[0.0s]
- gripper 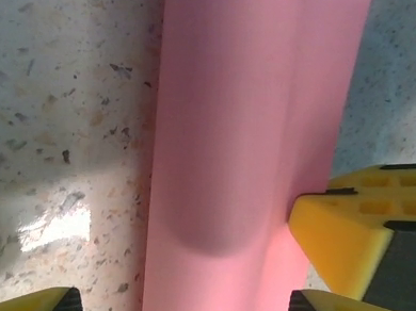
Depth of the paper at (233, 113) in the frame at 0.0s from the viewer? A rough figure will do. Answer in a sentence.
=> The depth of the paper at (233, 113) in the frame at 0.0s is 100 mm.
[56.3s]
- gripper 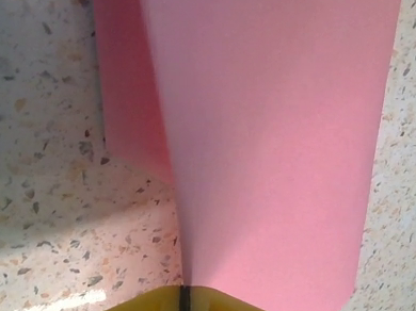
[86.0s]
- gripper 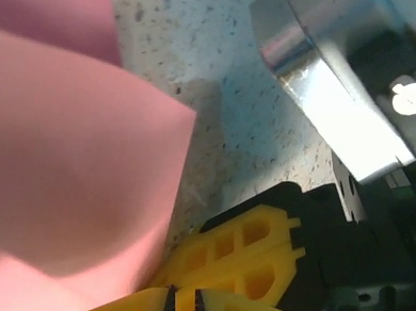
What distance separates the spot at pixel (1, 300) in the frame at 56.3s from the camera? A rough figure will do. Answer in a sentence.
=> The camera sees the spot at pixel (1, 300) in the frame at 56.3s at a depth of 100 mm.
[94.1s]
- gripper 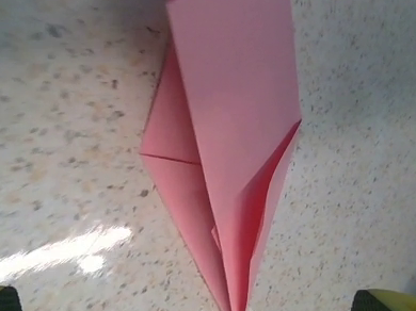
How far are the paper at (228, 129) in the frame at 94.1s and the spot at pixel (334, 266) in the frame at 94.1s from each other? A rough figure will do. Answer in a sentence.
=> From the paper at (228, 129) in the frame at 94.1s to the spot at pixel (334, 266) in the frame at 94.1s it is 181 mm.
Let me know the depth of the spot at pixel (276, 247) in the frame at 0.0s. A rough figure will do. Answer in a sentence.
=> The spot at pixel (276, 247) in the frame at 0.0s sits 157 mm from the camera.
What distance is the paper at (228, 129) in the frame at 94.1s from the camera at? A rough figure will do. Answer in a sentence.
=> The camera depth at the paper at (228, 129) in the frame at 94.1s is 168 mm.
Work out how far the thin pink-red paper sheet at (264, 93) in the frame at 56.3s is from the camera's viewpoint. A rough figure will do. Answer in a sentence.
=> By my estimate, the thin pink-red paper sheet at (264, 93) in the frame at 56.3s is 114 mm from the camera.
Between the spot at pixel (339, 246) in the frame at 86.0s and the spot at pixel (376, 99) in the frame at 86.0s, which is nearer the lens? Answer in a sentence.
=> Of the spot at pixel (376, 99) in the frame at 86.0s and the spot at pixel (339, 246) in the frame at 86.0s, nearest the camera position is the spot at pixel (376, 99) in the frame at 86.0s.
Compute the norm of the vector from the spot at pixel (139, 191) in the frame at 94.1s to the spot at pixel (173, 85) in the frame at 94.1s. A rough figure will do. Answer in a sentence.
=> The straight-line distance between the spot at pixel (139, 191) in the frame at 94.1s and the spot at pixel (173, 85) in the frame at 94.1s is 46 mm.
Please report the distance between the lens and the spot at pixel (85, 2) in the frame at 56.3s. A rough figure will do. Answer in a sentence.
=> Along the camera's viewing axis, the spot at pixel (85, 2) in the frame at 56.3s is 81 mm out.
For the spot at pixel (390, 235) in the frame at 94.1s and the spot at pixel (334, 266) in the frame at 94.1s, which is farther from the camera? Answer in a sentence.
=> Of the spot at pixel (390, 235) in the frame at 94.1s and the spot at pixel (334, 266) in the frame at 94.1s, the one with the larger depth is the spot at pixel (390, 235) in the frame at 94.1s.
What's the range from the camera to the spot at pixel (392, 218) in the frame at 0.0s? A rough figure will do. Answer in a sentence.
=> Seen from the camera, the spot at pixel (392, 218) in the frame at 0.0s lies at a depth of 133 mm.
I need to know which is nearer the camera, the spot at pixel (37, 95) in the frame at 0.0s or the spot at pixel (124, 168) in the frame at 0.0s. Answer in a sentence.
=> Looking at the spot at pixel (37, 95) in the frame at 0.0s and the spot at pixel (124, 168) in the frame at 0.0s, what sits nearer the lens is the spot at pixel (37, 95) in the frame at 0.0s.
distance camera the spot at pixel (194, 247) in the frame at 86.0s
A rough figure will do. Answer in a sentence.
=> The z-distance from the camera to the spot at pixel (194, 247) in the frame at 86.0s is 143 mm.
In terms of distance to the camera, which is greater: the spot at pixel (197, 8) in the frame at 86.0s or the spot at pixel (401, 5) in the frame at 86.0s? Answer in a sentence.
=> Depth comparison of the spot at pixel (197, 8) in the frame at 86.0s and the spot at pixel (401, 5) in the frame at 86.0s: the farther is the spot at pixel (197, 8) in the frame at 86.0s.
